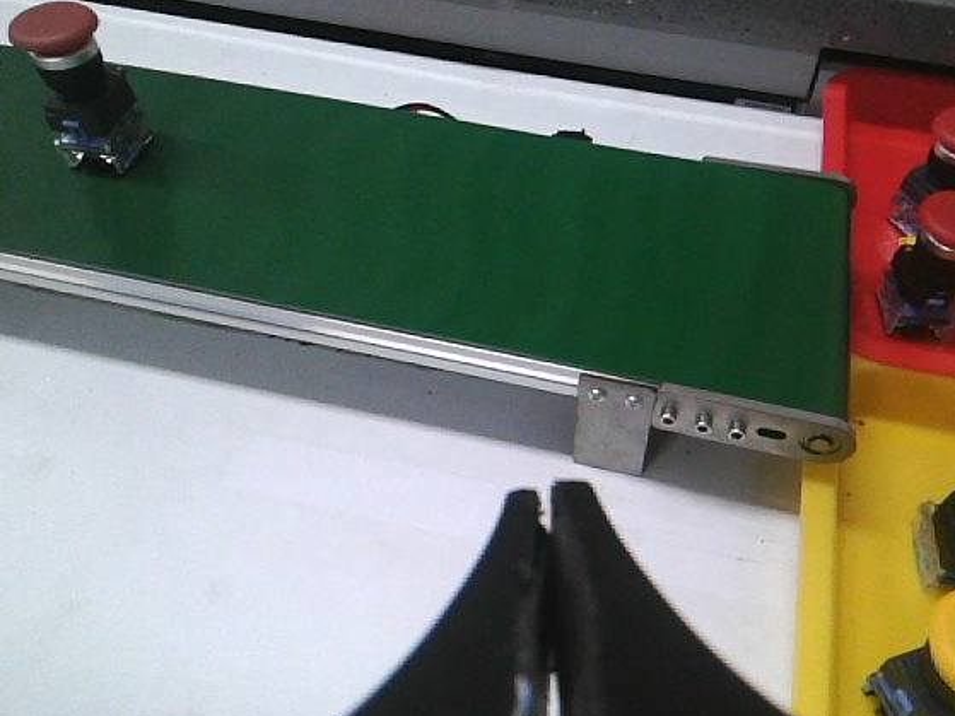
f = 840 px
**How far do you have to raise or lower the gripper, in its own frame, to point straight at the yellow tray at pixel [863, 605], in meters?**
0.166 m down.

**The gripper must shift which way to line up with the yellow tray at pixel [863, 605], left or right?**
Right.

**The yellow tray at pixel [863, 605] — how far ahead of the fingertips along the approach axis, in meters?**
0.195 m.

